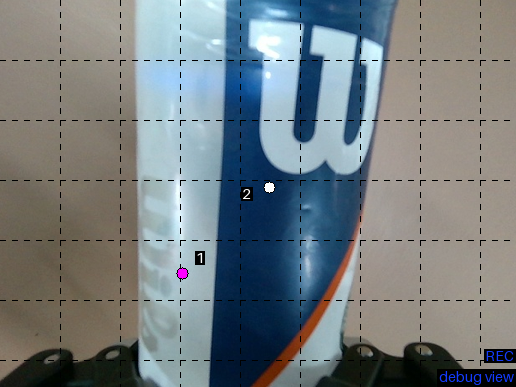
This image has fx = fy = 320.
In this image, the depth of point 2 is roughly 9.6 cm.
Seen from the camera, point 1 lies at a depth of 9.9 cm.
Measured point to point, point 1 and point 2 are 3.7 cm apart.
